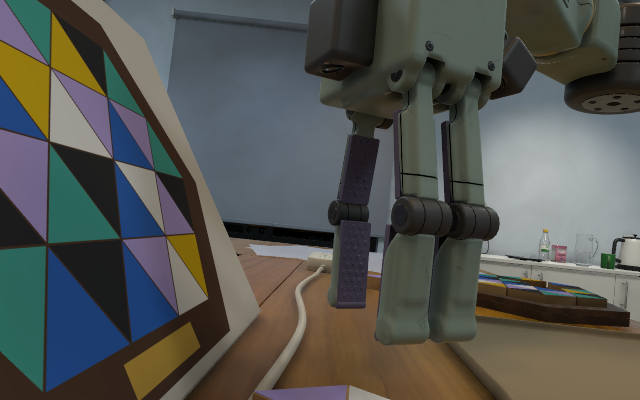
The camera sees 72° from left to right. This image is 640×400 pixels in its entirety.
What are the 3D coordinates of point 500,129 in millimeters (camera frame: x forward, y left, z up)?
(3210, -1315, 513)

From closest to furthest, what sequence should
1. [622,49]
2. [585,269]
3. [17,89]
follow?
1. [17,89]
2. [622,49]
3. [585,269]

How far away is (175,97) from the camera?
124.15 inches

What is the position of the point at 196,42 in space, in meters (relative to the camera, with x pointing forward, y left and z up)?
(3.177, 0.890, 1.135)

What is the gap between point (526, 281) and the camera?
0.781 metres

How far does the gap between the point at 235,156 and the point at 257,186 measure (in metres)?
0.266

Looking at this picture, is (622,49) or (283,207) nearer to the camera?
(622,49)

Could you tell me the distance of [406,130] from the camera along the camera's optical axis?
17.9 centimetres

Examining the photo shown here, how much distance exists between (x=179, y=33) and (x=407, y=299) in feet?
11.204

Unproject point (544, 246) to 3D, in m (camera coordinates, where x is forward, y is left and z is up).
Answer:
(2.985, -1.520, -0.315)

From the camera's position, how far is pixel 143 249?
24.6cm

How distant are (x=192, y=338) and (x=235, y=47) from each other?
3199mm

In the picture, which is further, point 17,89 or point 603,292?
point 603,292

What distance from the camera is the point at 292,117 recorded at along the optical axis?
316.6 centimetres

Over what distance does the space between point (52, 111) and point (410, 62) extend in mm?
173

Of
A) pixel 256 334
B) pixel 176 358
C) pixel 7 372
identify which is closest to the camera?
pixel 7 372

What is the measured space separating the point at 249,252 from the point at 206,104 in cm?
228.6

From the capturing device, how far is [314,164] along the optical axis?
315.2cm

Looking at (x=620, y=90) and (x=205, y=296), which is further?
(x=620, y=90)

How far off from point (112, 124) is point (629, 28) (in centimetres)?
47.2

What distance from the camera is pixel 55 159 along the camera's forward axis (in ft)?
0.658

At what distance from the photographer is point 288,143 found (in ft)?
10.354

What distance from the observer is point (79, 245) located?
19.0 centimetres
